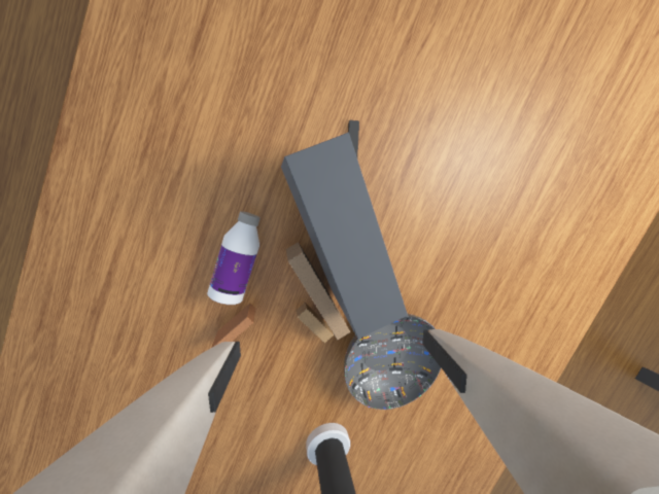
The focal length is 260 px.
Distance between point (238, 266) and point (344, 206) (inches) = 7
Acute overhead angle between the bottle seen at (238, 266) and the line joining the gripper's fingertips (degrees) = 69
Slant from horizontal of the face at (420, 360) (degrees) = 39
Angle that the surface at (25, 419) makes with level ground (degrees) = 0
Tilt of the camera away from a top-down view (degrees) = 18
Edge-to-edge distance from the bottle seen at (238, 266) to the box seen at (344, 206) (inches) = 2
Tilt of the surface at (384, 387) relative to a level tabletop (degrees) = 40
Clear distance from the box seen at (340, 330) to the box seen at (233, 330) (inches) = 4
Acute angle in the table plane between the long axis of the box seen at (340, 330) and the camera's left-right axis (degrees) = 62
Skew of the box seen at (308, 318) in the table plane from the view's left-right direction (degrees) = 50
